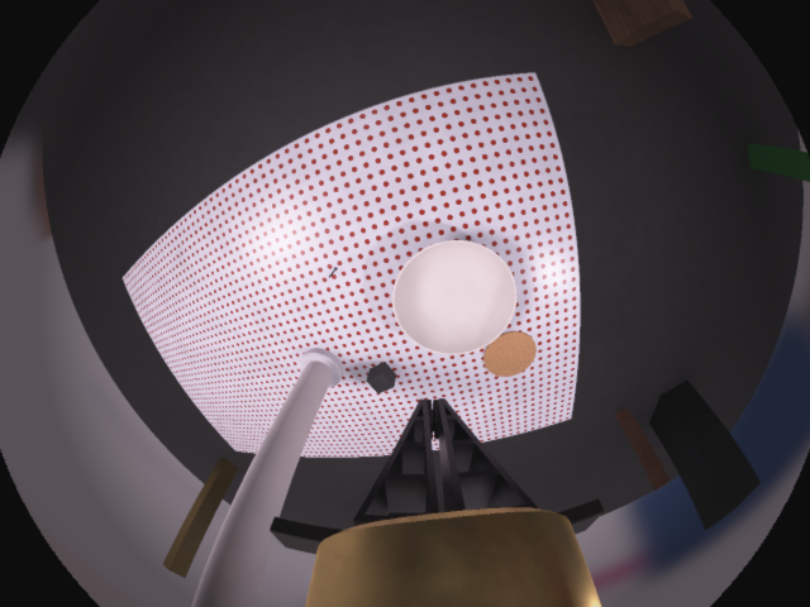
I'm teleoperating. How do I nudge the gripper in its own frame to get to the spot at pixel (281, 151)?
left: 8.3 inches / up: 7.9 inches / forward: 11.9 inches
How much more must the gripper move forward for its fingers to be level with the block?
~11.7 inches
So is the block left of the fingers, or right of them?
left
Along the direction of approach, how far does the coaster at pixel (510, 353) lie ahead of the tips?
~12.2 inches
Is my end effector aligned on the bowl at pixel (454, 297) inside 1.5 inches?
no
